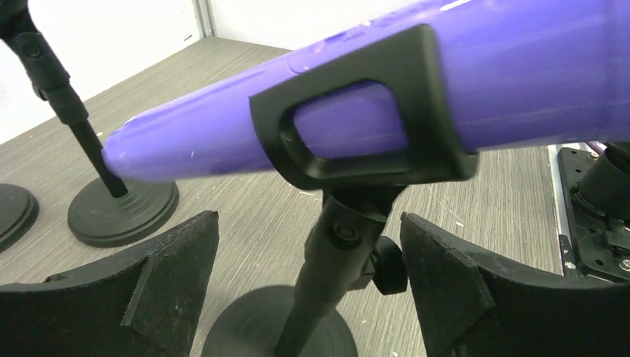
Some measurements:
How far should you strafe to line up with the stand at column 119, row 211, in centimeters?
Answer: left: 20.0 centimeters
how far till the fingertips are even with the stand at column 119, row 211
Measure in centimeters.
Answer: 10.5 centimeters
